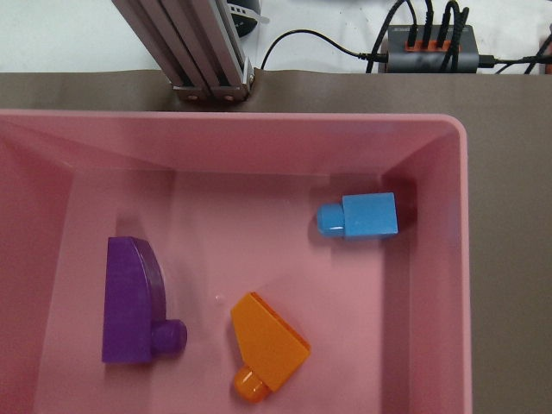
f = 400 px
Operator: Which is nearer to us in this shot, point column 417, row 150 or point column 89, row 77?
1) point column 89, row 77
2) point column 417, row 150
Robot: 2)
Operator: Depth to point column 274, row 135, please.
1) 27.3 cm
2) 16.3 cm
Robot: 1)
Operator: So how far is point column 428, row 234 from point column 386, row 291?
1) 9.3 cm
2) 6.0 cm
Robot: 2)
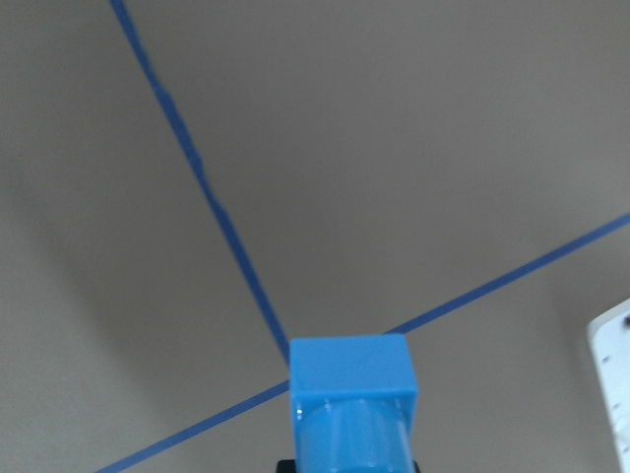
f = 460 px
Operator: Which is nearer to us in this shot, point column 427, row 139 or point column 510, row 420?
1) point column 510, row 420
2) point column 427, row 139
Robot: 2)
Operator: Depth to point column 199, row 398, please.
1) 39.4 cm
2) 64.3 cm
Robot: 1)
Operator: So how far is point column 428, row 441 from point column 279, row 165?
1) 30.4 cm
2) 8.2 cm
3) 15.8 cm
Robot: 1)
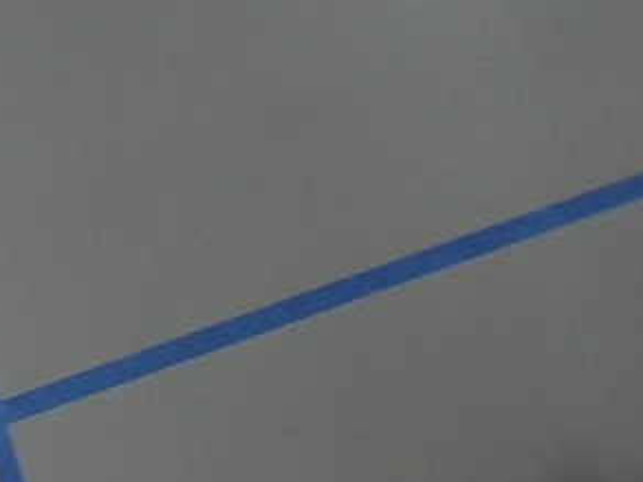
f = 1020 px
Operator: Depth to point column 86, row 467, please.
1) 77.6 cm
2) 19.9 cm
3) 39.3 cm
Robot: 3)
Operator: So how far is point column 106, row 282 from point column 639, row 146?
1) 48.6 cm
2) 22.2 cm
3) 72.0 cm
4) 32.8 cm
Robot: 2)
